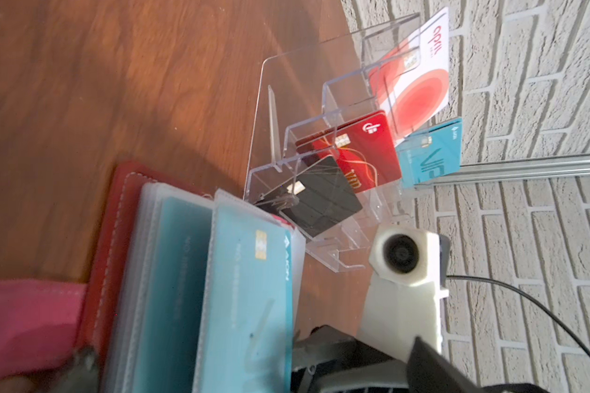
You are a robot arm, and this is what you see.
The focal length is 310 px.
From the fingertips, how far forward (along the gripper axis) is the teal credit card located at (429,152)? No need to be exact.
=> 20 centimeters
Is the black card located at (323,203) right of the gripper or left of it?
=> Right
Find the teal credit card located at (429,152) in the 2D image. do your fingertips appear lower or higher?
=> Lower
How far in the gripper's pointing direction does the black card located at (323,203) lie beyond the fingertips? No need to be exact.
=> 12 centimeters
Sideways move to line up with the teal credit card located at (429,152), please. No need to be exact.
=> 16 centimeters right
